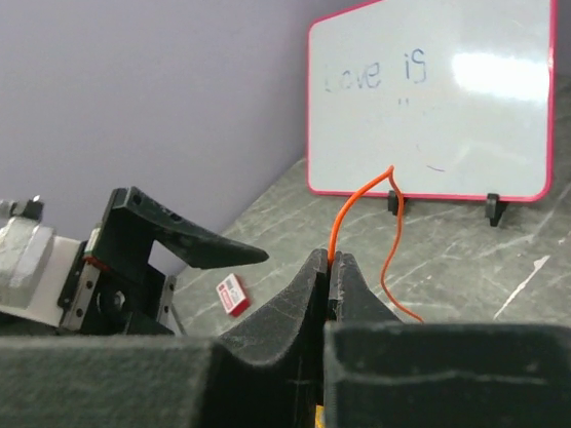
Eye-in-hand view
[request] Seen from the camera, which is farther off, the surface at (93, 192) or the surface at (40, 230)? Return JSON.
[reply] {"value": "surface at (93, 192)"}
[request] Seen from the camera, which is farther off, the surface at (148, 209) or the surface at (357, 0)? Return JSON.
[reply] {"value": "surface at (357, 0)"}
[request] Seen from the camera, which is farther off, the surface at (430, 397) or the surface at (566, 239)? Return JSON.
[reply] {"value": "surface at (566, 239)"}
